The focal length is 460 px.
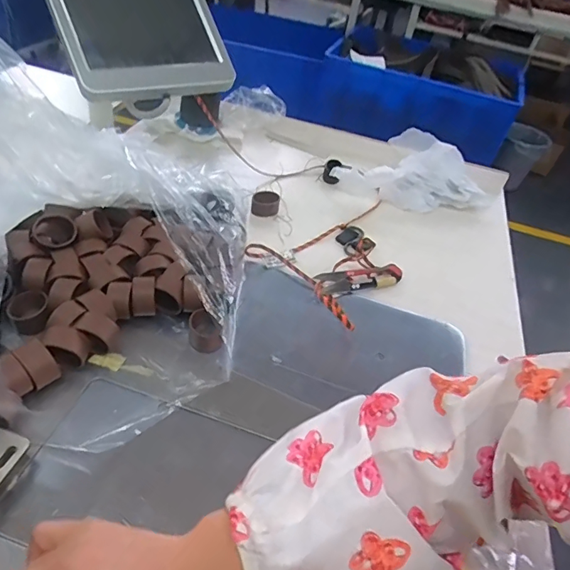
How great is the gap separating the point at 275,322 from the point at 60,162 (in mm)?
236

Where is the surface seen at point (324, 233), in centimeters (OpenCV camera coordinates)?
(4.5, -5.9, 52.3)

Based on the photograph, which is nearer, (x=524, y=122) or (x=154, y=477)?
(x=154, y=477)

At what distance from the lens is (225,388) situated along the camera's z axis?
13.98 inches

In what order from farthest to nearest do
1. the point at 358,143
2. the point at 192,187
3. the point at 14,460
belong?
the point at 358,143 → the point at 192,187 → the point at 14,460

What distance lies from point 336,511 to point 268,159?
0.503 metres

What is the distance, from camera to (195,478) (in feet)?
0.987

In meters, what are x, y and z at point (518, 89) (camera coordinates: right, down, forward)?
(1.000, -0.839, 1.955)

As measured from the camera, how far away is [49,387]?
32.9 cm

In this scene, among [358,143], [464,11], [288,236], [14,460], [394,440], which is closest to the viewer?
[394,440]

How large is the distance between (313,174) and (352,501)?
18.50 inches

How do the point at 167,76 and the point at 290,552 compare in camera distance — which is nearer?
the point at 290,552

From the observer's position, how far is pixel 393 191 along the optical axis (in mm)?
583

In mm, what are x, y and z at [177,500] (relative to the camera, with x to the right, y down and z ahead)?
(-69, 138, 292)

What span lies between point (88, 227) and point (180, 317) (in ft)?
0.386

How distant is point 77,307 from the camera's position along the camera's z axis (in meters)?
0.355

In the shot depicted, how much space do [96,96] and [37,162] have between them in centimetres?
7.7

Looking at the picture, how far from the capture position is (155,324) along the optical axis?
39.2cm

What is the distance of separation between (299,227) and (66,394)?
1.006 ft

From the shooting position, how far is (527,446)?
22.9 centimetres

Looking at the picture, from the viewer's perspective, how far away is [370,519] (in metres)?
0.224

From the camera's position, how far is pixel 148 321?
1.286 ft
